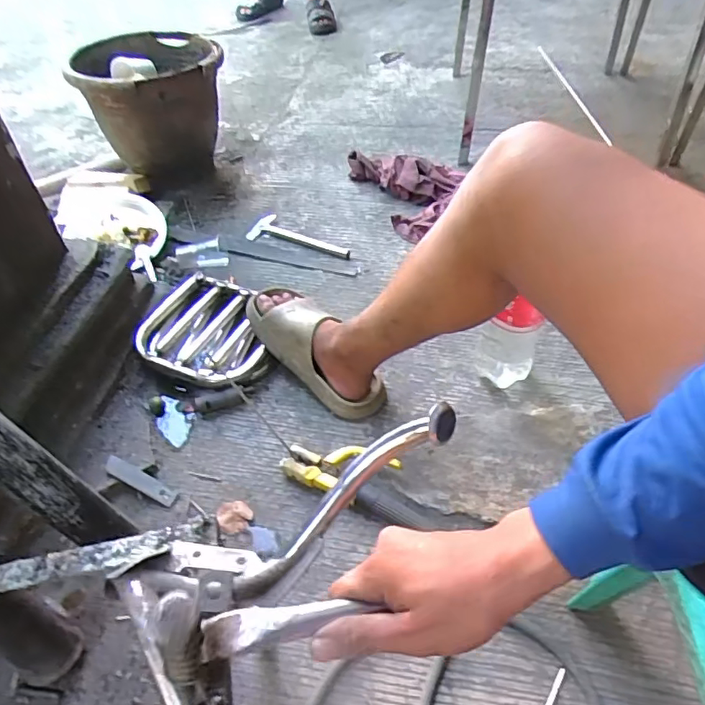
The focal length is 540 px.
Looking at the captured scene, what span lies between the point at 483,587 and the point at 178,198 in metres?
1.272

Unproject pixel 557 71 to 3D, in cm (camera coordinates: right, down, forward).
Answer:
(67.8, -92.7, 179.1)

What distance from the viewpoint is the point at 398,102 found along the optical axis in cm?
171.9

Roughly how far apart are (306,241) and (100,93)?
54.7 centimetres

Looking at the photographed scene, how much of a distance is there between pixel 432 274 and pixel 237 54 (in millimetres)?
1848

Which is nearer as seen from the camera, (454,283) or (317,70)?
(454,283)

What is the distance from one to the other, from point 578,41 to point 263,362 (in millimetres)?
1732

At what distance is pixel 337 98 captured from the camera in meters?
1.771

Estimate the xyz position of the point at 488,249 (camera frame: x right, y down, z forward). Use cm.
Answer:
(12.9, -9.8, 51.7)

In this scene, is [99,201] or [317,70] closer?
[99,201]

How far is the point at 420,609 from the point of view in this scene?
13.01 inches

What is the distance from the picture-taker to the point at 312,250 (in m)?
1.194

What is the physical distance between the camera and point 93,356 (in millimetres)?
889

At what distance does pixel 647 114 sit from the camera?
1.489 metres

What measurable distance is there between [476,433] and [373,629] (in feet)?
1.810

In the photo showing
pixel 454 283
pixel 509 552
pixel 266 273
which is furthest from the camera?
pixel 266 273

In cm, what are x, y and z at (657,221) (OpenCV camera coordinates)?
(24.0, -10.3, 42.8)

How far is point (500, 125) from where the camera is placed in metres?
1.599

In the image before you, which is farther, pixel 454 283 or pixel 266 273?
pixel 266 273

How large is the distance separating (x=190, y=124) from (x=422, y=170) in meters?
0.555

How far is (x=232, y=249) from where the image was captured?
1.201 metres

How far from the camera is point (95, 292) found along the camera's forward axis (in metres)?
0.904

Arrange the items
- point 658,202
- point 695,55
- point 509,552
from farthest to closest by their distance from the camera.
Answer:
point 695,55
point 658,202
point 509,552
